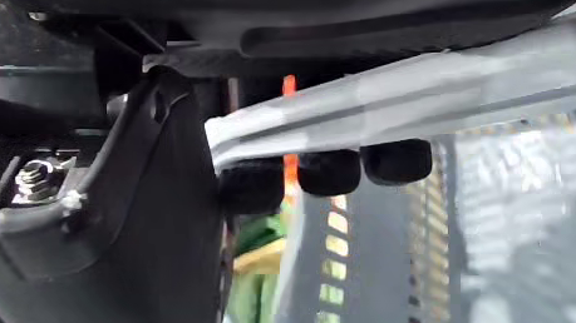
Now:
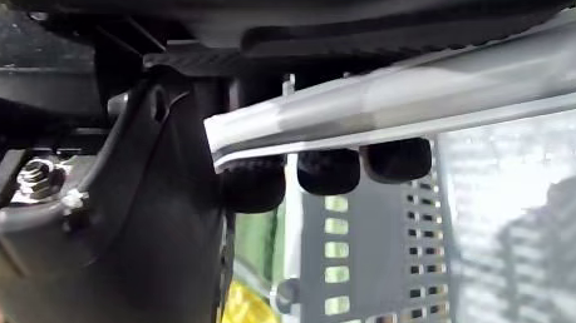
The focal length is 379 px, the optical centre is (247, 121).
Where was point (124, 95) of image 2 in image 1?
on the gripper
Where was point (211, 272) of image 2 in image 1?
on the gripper
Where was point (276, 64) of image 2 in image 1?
on the gripper
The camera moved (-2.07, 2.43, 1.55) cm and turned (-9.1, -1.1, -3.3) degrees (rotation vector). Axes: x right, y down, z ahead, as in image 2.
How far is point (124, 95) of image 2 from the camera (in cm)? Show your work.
Match in image 1: it moves with the camera, so can't triangulate
Depth: about 6.5 cm
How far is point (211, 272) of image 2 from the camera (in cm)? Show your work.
Match in image 1: it moves with the camera, so can't triangulate
Depth: about 9.6 cm
